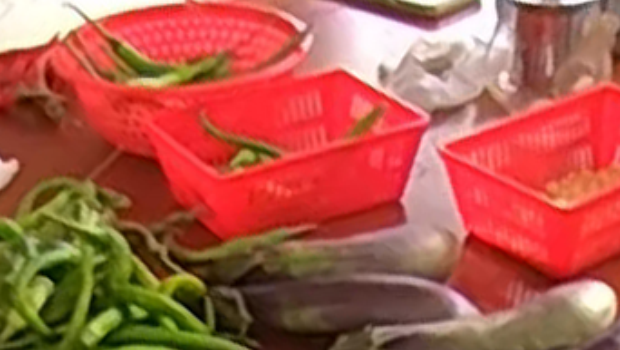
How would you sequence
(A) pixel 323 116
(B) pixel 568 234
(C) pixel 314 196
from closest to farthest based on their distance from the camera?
(B) pixel 568 234
(C) pixel 314 196
(A) pixel 323 116

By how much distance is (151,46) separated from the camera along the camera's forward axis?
103.2 cm

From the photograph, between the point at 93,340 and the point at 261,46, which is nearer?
the point at 93,340

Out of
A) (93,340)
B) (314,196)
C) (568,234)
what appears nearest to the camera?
(93,340)

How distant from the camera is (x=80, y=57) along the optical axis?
0.98m

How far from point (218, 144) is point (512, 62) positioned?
0.764ft

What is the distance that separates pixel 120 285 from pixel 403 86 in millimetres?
379

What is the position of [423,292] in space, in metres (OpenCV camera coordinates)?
(0.061, 0.064, 0.739)

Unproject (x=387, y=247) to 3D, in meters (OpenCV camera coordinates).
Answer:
(0.043, 0.041, 0.772)

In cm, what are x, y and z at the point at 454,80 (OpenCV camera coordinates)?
(11.2, -7.3, 107.2)

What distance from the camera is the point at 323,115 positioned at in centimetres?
95.4

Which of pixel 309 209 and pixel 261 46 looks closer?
pixel 309 209

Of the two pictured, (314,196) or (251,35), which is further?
(251,35)

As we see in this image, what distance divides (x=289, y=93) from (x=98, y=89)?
12.9 cm

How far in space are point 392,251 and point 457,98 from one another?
0.965 ft

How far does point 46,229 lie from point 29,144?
26.2 cm

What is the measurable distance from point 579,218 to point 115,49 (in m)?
0.39

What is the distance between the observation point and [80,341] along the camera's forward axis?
0.70m

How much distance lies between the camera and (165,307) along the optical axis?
0.73 metres

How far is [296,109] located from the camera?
94.9cm

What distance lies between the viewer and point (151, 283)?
2.413 feet

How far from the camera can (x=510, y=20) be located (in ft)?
3.27

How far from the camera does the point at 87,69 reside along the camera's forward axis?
954 mm
